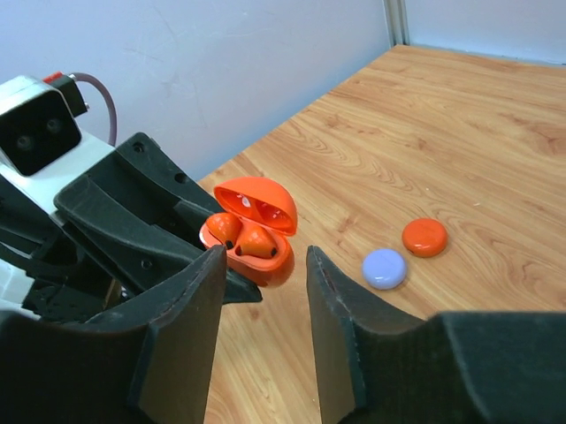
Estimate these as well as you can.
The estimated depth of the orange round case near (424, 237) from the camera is 39.0 cm.
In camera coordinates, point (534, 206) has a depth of 38.7 cm.
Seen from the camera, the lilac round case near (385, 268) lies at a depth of 38.1 cm.
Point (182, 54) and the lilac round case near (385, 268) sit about 49.4 cm from each other.
